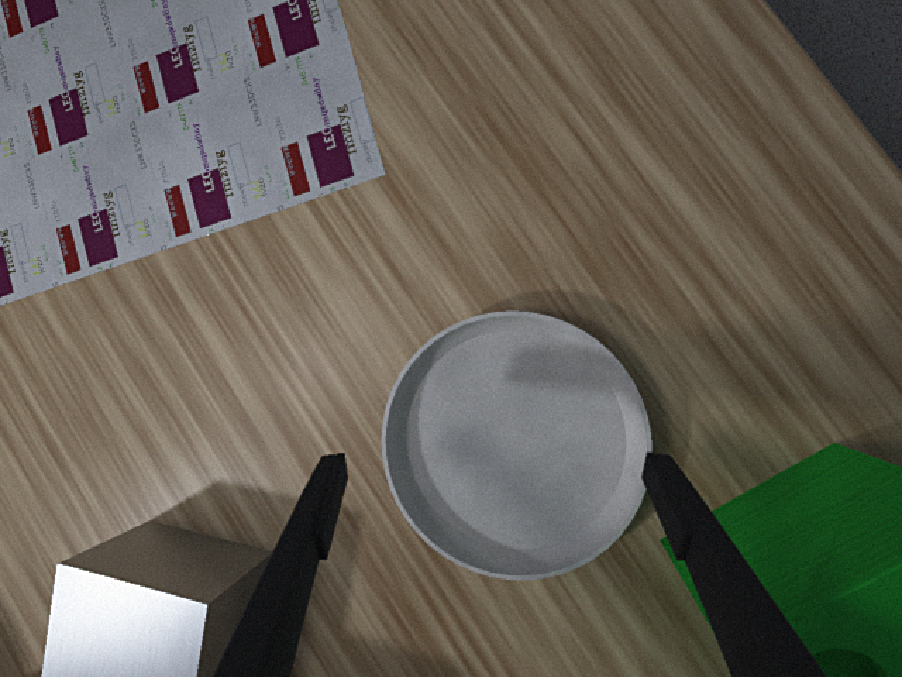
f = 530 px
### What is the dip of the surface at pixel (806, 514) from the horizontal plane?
90°

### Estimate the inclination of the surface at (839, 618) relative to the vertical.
90°

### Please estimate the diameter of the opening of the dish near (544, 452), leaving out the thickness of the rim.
9 cm

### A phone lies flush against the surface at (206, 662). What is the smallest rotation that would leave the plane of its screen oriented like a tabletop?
90°

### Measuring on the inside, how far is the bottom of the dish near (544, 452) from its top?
1 cm

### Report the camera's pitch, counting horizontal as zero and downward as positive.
80°

